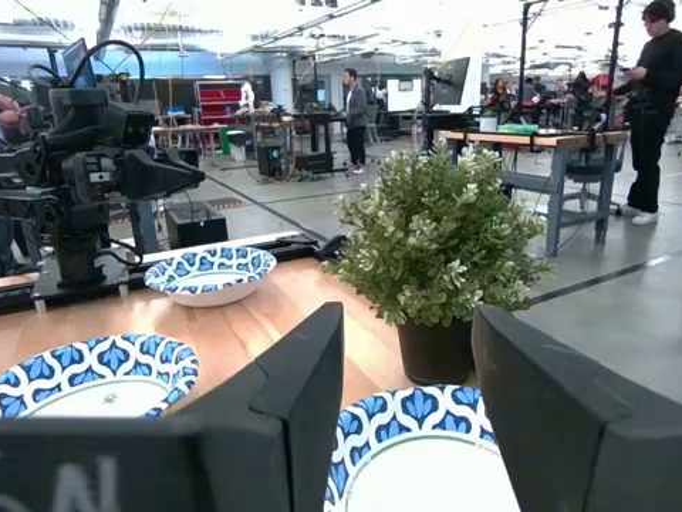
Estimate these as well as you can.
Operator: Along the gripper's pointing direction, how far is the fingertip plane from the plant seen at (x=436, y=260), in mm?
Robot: 235 millimetres
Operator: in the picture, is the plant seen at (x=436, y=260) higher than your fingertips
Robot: yes
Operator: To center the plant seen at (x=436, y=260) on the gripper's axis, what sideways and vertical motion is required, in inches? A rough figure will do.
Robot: right: 2 inches / down: 3 inches
